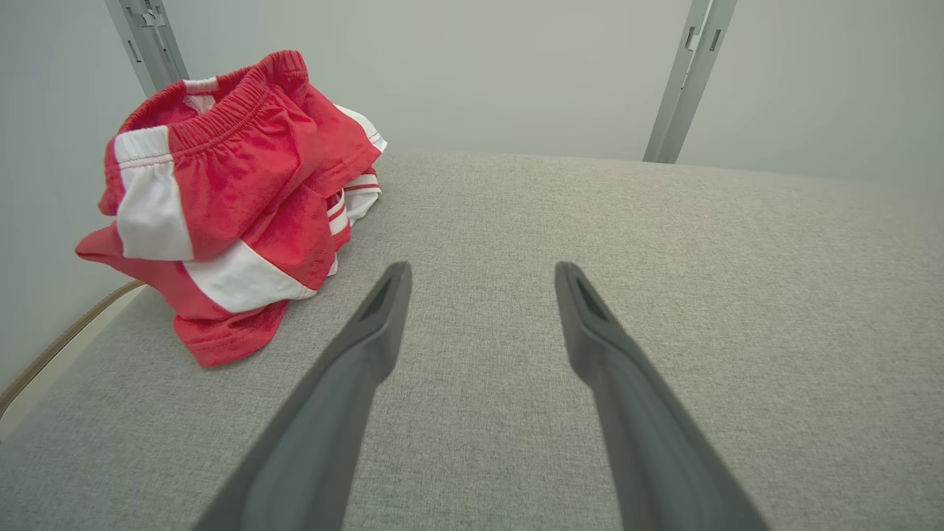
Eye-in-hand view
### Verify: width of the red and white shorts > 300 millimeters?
No.

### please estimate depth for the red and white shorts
205 millimeters or so.

